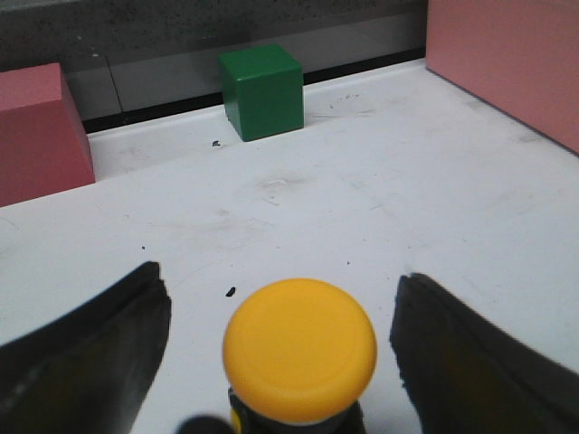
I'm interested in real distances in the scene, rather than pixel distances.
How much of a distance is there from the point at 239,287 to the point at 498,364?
0.15 meters

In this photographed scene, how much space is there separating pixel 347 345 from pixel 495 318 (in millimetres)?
123

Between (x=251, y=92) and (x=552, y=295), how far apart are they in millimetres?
210

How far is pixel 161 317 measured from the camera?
0.348ft

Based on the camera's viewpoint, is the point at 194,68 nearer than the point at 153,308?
No

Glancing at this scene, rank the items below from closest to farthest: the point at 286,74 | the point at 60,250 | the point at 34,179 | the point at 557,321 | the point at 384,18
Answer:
the point at 557,321 < the point at 60,250 < the point at 34,179 < the point at 286,74 < the point at 384,18

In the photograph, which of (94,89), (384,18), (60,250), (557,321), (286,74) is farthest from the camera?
(384,18)

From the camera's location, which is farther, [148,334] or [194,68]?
[194,68]

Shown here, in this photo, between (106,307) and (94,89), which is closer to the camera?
(106,307)

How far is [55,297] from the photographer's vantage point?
21.6 centimetres

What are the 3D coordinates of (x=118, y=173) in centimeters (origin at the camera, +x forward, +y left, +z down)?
(29.7, 11.4, -1.6)

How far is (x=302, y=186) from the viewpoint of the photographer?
0.920 ft

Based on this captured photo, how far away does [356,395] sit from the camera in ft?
0.33

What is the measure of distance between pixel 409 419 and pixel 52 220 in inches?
8.59

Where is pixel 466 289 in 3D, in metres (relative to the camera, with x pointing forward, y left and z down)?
(0.212, -0.084, 0.044)

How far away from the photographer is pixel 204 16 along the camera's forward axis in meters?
0.33

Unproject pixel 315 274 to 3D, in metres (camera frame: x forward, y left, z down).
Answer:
(0.223, -0.013, 0.039)

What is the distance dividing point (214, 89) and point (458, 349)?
0.32 metres

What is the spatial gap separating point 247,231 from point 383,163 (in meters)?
0.11

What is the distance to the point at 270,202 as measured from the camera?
26.9 centimetres

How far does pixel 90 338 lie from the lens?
0.260ft

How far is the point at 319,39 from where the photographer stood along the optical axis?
1.224 feet

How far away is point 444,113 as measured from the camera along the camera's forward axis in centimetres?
34.8
